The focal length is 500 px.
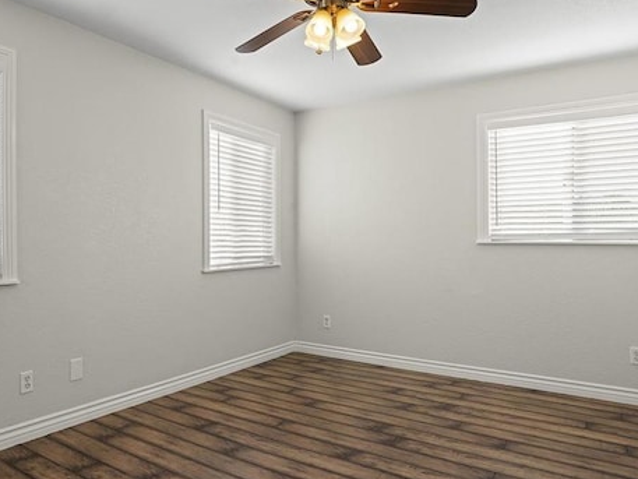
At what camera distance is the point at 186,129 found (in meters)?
3.93

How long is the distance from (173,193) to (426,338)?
2558 mm

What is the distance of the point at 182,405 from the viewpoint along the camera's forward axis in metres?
3.47

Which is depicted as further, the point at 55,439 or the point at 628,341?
the point at 628,341

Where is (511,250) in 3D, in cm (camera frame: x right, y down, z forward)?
(157, 10, 421)

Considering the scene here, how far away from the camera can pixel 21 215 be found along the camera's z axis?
2.77m

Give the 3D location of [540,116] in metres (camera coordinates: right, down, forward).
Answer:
(1.74, -0.97, 4.10)

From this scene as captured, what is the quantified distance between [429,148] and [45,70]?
311cm

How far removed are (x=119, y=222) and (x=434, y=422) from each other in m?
2.51

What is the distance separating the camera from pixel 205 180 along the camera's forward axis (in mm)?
4106

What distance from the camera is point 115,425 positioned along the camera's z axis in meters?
3.06

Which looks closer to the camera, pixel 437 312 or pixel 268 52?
pixel 268 52

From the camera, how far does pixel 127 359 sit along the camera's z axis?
342 cm

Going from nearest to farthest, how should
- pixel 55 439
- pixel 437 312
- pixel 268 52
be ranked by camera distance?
pixel 55 439
pixel 268 52
pixel 437 312

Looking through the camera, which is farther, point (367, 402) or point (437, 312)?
point (437, 312)

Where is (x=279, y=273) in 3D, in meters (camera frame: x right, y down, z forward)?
(-0.41, 0.34, 5.03)

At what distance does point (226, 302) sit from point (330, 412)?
144 cm

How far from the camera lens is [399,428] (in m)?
3.14

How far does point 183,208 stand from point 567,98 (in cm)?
310

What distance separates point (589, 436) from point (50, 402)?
129 inches

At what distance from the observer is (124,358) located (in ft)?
11.1

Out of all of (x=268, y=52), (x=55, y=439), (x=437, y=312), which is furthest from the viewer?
(x=437, y=312)

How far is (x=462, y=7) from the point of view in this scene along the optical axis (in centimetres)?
222
